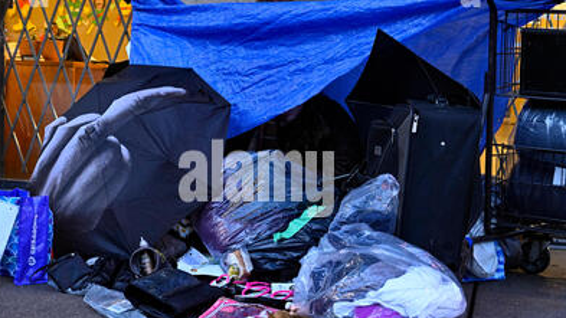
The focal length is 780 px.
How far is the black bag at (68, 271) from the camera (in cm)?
432.0
